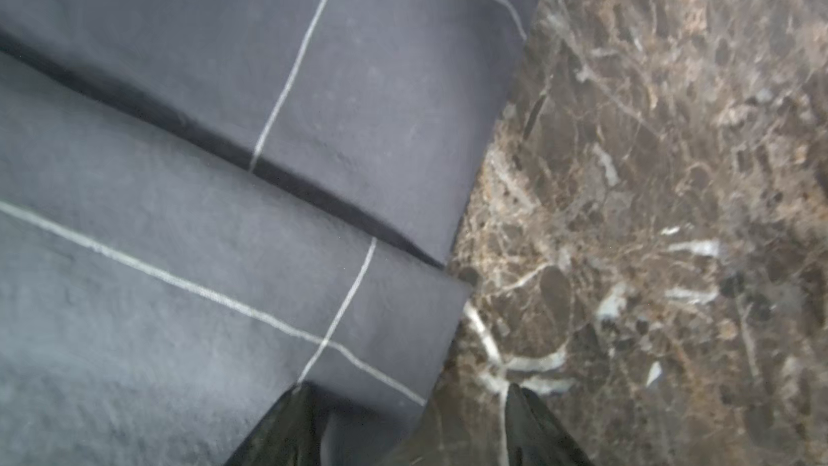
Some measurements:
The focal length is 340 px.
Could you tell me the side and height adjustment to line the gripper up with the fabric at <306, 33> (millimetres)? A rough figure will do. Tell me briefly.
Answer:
28 millimetres to the left and 86 millimetres up to line up with the fabric at <306, 33>.
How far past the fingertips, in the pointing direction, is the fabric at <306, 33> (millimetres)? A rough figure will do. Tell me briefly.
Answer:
Close to 42 millimetres.
